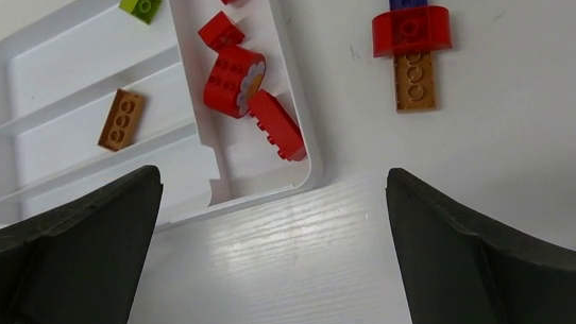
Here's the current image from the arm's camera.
In a mirrored copy of the camera image, which side of the red arch would the lime green brick near (140, 1) appear on: right or left?
=> Right.
If we want the red arch and the orange-brown brick near (120, 119) less likely to touch, which way should the red arch be nudged sideways in the picture, right or left?
=> Right.
Suppose the image is rotated 180 degrees. Which of the orange-brown brick near (120, 119) or the lime green brick near (140, 1) would end up nearer the top edge?
=> The orange-brown brick.
If x were measured rightward from the left edge, which of the orange-brown plate near (417, 83) and the image centre would have the higher x, the centre or the object?
=> The object.
